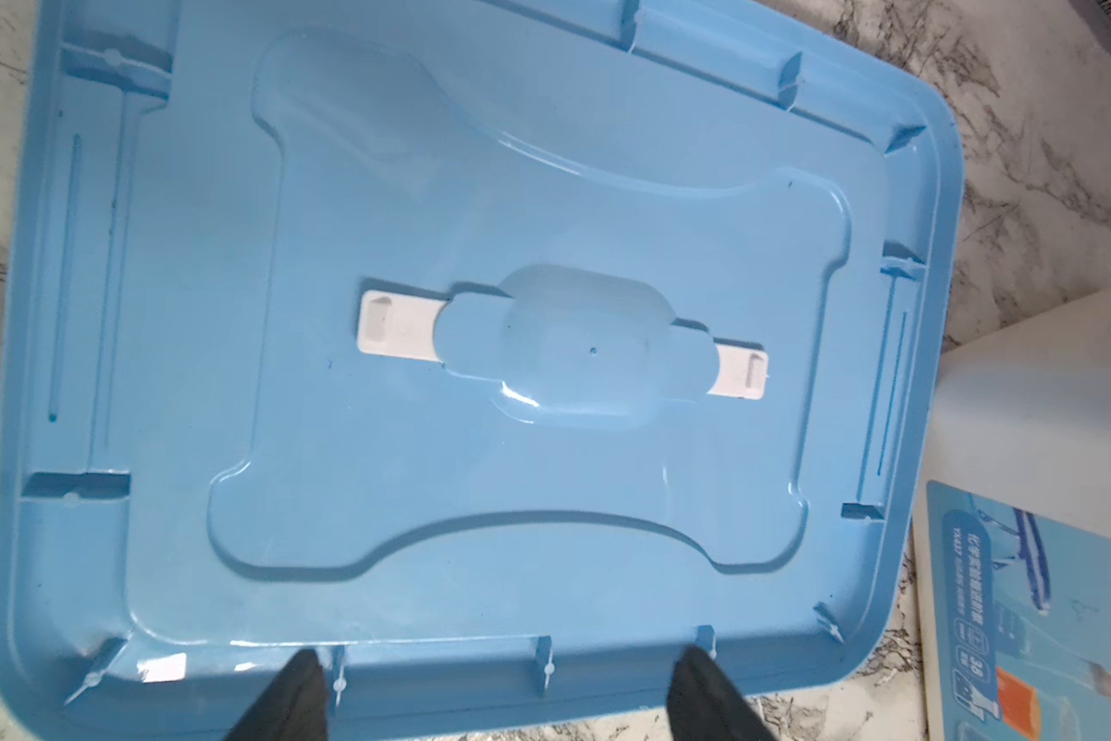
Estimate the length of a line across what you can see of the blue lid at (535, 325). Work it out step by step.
Real span ≈ 34.1 cm
Edge pixels: (11, 269), (935, 368)
Apparent span = √((935 - 11)² + (368 - 269)²) = 929 px
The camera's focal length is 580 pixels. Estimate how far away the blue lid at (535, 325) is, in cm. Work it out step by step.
Distance from the camera = focal length × real span / apparent span = 580 × 34.1 / 929 = 21.3 cm
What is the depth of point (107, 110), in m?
0.154
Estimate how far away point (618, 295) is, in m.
0.213
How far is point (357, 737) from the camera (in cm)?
18.5
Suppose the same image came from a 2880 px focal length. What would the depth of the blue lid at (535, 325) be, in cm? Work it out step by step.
Distance from the camera = focal length × real span / apparent span = 2880 × 34.1 / 929 = 105.7 cm
